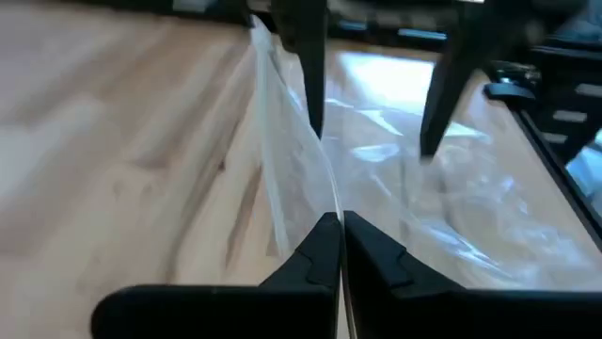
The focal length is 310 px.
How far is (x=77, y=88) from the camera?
0.957 ft

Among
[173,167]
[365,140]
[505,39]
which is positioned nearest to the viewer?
[505,39]

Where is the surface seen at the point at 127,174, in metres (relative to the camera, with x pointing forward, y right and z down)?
(0.223, -0.130, 0.002)

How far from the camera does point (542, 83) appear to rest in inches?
16.74

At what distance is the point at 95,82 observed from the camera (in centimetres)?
30.2

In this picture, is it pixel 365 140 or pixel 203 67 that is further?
pixel 203 67

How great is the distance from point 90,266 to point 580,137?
623mm

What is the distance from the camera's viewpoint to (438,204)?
231 millimetres

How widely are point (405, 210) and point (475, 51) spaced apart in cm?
11.4

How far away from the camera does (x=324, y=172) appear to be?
24.1 cm

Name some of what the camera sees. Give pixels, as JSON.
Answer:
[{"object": "clear bag", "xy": [377, 179]}]

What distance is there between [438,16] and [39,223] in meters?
0.269

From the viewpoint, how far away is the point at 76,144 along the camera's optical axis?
239mm

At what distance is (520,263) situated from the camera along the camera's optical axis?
20.2cm

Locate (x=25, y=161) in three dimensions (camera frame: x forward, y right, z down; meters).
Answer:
(0.222, -0.205, -0.008)

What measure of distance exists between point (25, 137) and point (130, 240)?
0.145 m

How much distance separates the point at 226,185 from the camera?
22.4 cm

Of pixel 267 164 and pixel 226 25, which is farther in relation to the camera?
pixel 226 25
